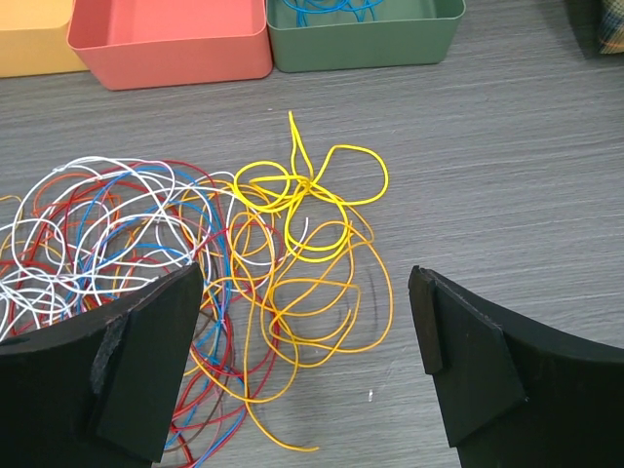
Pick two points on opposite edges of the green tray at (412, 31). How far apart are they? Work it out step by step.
Real size ~ 17.2 cm
Edge pixels: (270, 36), (453, 36)
Size in pixels = 453 - 270 = 183 px
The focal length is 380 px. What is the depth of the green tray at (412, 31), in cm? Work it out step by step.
Distance = focal length * real size / size in pixels = 380 * 17.2 / 183 = 35.7 cm
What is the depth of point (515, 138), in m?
0.367
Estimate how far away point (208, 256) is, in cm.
32.6
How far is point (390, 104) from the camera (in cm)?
38.2
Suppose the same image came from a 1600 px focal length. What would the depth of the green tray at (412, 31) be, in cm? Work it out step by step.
Distance = focal length * real size / size in pixels = 1600 * 17.2 / 183 = 150.4 cm
